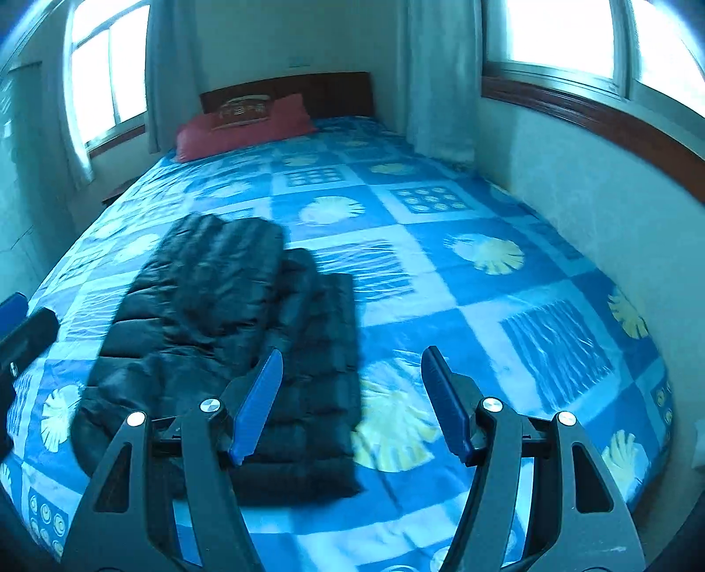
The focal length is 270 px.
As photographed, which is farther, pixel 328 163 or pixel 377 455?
pixel 328 163

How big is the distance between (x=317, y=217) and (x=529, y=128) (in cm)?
58.8

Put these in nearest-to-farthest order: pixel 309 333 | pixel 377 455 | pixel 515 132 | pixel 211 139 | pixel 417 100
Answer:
pixel 377 455, pixel 309 333, pixel 515 132, pixel 417 100, pixel 211 139

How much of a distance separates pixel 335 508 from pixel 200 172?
3.952 feet

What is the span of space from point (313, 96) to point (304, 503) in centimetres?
197.3

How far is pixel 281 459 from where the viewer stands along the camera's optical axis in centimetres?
17.8

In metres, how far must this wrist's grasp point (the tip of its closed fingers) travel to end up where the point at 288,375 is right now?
0.13

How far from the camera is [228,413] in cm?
6.8

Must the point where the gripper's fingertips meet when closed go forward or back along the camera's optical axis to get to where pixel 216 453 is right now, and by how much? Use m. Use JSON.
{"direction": "back", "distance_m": 0.077}

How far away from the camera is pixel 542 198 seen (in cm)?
52.3

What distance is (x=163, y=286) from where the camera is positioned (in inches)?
9.01

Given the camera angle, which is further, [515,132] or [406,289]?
[515,132]

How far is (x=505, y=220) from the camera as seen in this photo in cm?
52.9

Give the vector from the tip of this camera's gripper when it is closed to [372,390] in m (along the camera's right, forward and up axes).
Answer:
(0.021, 0.146, -0.077)

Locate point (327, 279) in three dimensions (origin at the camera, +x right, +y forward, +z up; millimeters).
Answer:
(-33, 362, 7)

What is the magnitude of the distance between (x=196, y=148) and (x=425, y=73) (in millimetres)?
1254

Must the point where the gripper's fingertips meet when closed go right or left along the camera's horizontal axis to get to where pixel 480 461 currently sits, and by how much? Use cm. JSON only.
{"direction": "right", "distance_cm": 3.4}

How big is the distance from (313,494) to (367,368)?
15.5 centimetres

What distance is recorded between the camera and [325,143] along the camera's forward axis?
1111mm

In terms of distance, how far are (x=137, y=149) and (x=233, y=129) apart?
3.286 feet

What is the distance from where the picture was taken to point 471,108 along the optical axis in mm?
573

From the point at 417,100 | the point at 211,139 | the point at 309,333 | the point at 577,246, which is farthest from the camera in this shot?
the point at 211,139

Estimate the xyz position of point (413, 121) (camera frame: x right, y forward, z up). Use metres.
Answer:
(0.216, 0.811, 0.575)

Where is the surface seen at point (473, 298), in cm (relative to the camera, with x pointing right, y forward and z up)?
(17.3, 36.2, -2.0)

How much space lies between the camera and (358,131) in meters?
1.33

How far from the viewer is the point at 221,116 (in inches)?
47.30

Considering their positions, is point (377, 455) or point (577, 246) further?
point (577, 246)
